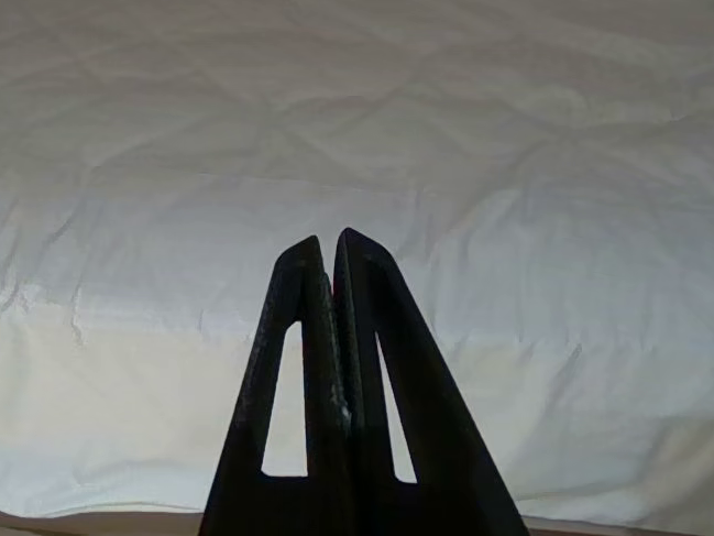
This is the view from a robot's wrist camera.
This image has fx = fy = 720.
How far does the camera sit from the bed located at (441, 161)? around 67.8 centimetres
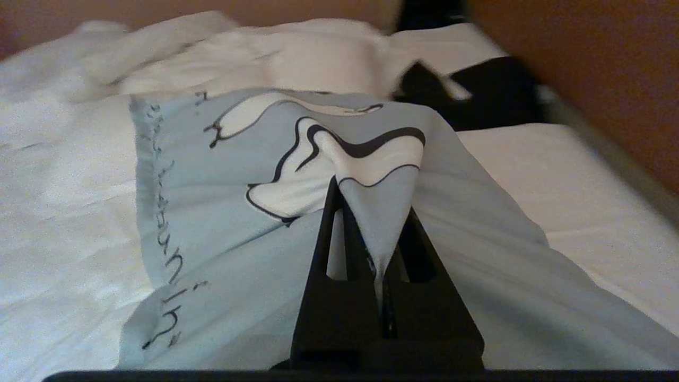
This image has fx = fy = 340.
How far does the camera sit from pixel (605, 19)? around 82.1 centimetres
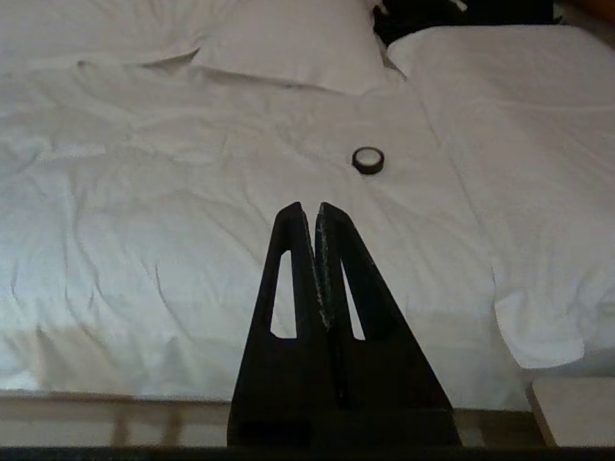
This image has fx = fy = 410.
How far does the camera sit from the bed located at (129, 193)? around 62.9 centimetres
